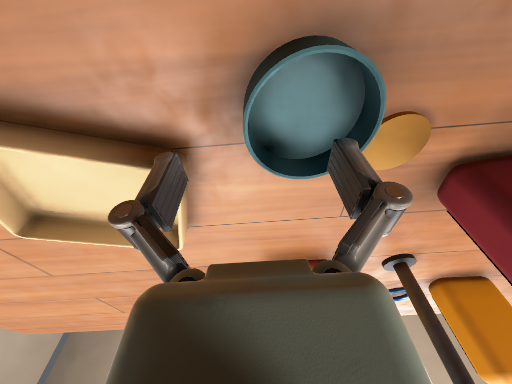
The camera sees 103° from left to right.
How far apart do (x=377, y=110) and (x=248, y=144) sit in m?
0.083

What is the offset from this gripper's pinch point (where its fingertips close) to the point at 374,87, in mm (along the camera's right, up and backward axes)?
(70, 41, 14)

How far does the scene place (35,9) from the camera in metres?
0.106

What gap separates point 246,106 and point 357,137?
0.280ft

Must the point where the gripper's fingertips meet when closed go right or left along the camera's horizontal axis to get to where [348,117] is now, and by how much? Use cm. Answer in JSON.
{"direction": "right", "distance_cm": 6.8}

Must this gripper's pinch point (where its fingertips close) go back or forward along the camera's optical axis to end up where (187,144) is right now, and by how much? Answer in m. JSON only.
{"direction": "forward", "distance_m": 0.031}

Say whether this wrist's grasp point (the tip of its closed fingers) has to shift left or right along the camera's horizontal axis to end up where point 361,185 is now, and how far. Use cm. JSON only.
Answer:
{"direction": "right", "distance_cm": 5.0}

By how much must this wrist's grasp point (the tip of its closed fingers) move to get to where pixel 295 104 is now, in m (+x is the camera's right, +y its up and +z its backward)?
(0.028, 0.040, -0.007)

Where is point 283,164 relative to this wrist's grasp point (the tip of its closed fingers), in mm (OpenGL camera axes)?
(23, 2, -32)

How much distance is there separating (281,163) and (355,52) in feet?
0.280

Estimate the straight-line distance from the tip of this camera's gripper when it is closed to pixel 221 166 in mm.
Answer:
57

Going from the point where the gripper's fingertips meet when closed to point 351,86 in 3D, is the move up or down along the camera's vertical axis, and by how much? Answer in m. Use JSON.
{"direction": "up", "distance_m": 0.049}

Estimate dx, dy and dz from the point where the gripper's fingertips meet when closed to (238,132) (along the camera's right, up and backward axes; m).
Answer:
(-0.013, 0.026, -0.025)

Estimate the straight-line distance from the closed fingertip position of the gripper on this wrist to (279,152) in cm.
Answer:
4.3

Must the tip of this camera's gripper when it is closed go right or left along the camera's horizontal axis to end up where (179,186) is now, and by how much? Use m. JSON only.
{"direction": "left", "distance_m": 0.047}

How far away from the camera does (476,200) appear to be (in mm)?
162

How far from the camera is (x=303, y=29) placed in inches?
4.53

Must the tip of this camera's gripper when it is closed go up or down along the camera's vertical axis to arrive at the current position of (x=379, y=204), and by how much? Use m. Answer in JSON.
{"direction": "down", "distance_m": 0.026}

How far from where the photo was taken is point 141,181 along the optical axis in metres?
0.188

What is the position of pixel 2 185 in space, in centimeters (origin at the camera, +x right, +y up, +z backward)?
(-22.3, 0.6, -17.9)
